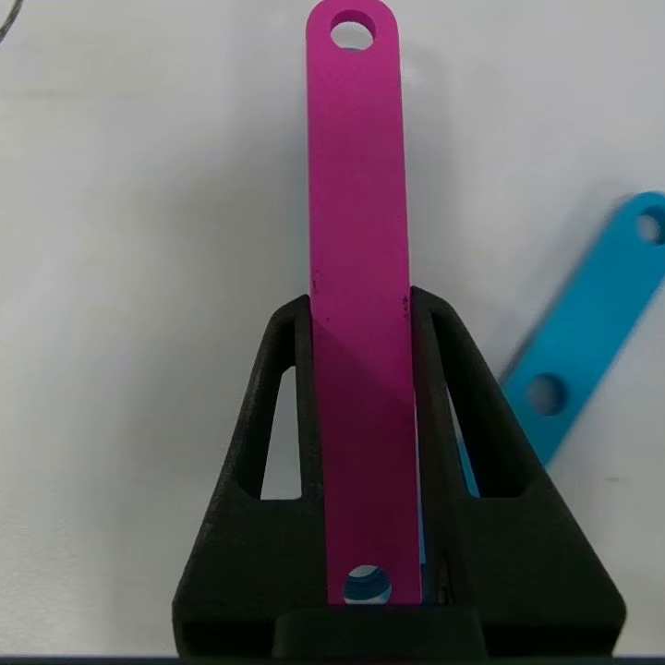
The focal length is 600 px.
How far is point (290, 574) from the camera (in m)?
0.08
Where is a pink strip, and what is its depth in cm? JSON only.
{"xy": [357, 185], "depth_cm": 12.9}
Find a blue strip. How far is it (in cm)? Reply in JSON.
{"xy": [594, 314], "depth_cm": 13.9}
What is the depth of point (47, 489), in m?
0.13
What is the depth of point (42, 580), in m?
0.13
